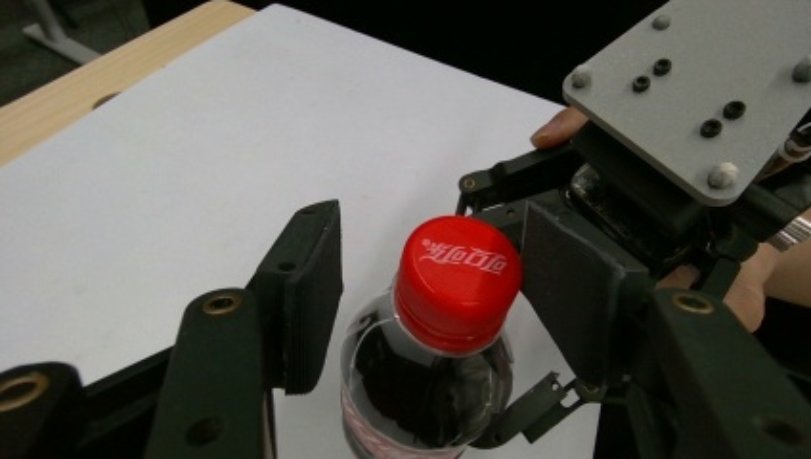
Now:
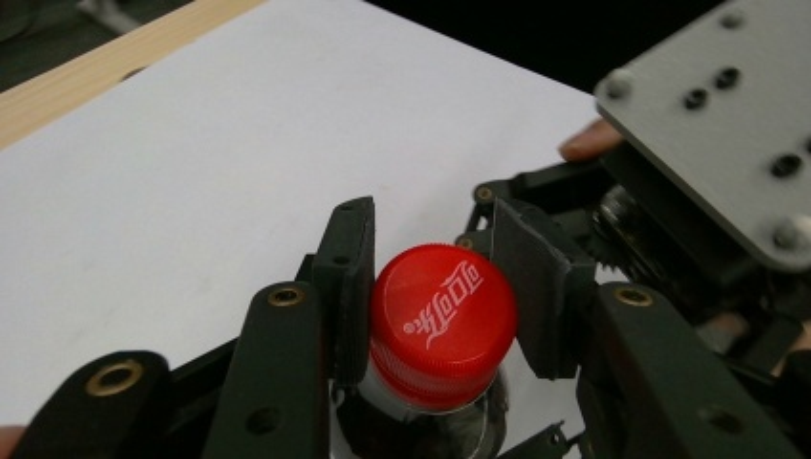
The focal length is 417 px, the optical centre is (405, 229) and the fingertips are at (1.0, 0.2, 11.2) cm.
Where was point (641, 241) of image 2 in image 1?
[608, 209]
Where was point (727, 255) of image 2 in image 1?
[676, 203]
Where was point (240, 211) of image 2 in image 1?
[229, 227]
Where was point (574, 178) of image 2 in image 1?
[547, 163]
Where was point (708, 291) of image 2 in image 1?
[666, 244]
